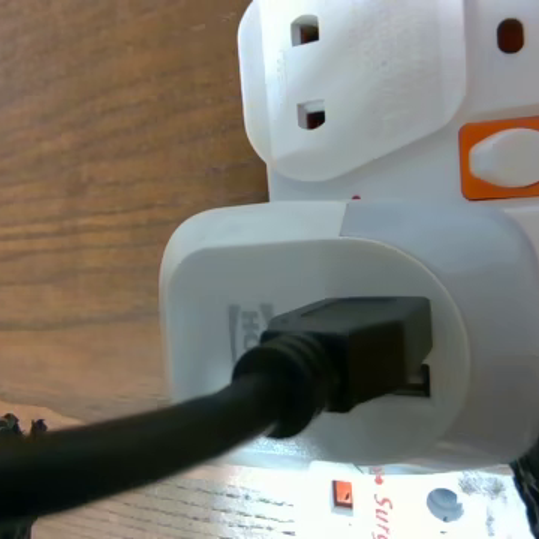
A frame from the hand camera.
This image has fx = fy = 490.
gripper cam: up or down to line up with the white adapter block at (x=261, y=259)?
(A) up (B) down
A
